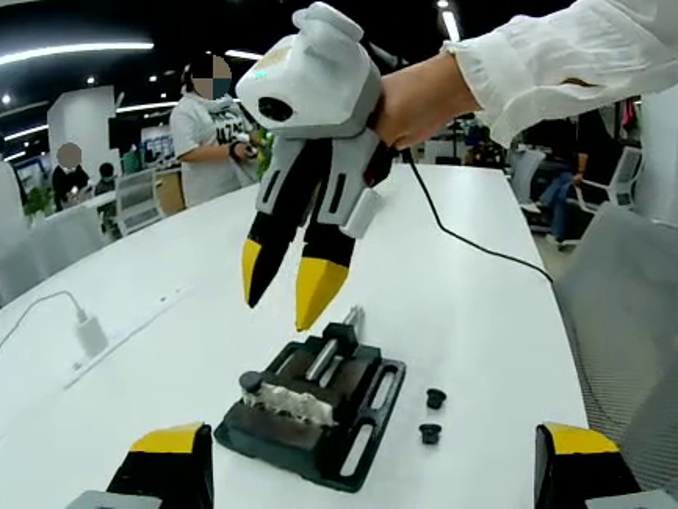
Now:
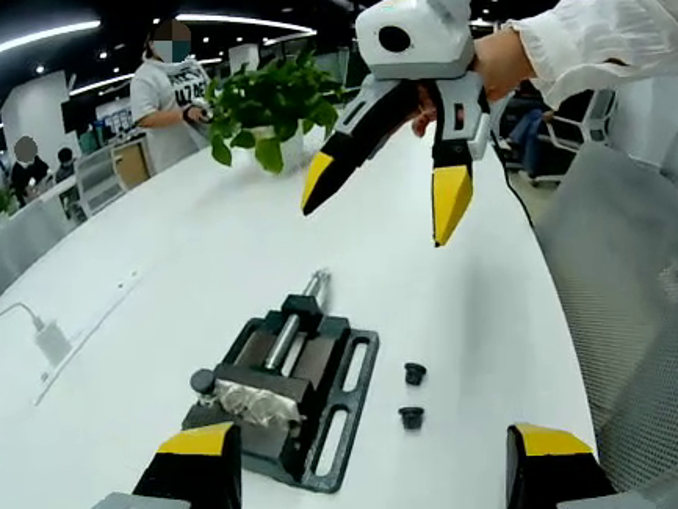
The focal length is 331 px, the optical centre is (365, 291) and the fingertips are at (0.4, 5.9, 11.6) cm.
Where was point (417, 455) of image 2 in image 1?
[435, 466]
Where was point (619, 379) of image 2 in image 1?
[622, 417]
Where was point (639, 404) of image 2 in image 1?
[640, 439]
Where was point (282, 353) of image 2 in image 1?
[321, 369]
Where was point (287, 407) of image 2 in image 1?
[324, 412]
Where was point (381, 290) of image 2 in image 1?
[409, 327]
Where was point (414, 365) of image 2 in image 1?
[435, 391]
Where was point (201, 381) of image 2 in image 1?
[248, 380]
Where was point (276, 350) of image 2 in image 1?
[315, 366]
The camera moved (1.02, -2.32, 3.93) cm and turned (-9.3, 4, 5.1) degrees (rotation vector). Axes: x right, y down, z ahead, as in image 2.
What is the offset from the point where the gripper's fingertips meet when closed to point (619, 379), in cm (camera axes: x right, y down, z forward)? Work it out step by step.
Same point in image 1: (622, 417)
Lens distortion: too large to triangulate
Estimated depth ≈ 22.2 cm
Right of the camera ≈ 22.5 cm
Down from the camera ≈ 7.9 cm
Offset = (right, down, depth) − fingertips = (22.5, 7.9, 22.2) − (0.4, 5.9, 11.6) = (22.1, 2.0, 10.6) cm
Between the fingers? no
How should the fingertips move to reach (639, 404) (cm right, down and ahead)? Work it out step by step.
Same point in image 1: (640, 439)
Lens distortion: significant, but it mostly cancels in the depth
Without the rotation = (640, 439) rotated by (9.3, -4, -5.1) degrees = (599, 352)
Shift in y = 352 − 404 = -52 px
Pixels from centre = 352 − 291 = 61 px
Depth = (focal length × move down − pixels from centre × move ahead) ÷ shift = (331 × (-2.32) − 61 × 3.93) ÷ (-52) = (-767.92 − 239.73) ÷ (-52) = -1007.65 ÷ (-52) = 19.4 cm
Right of the camera ≈ 23.0 cm
Down from the camera ≈ 9.6 cm
Offset = (right, down, depth) − fingertips = (23.0, 9.6, 19.4) − (0.4, 5.9, 11.6) = (22.6, 3.7, 7.8) cm
Between the fingers? no
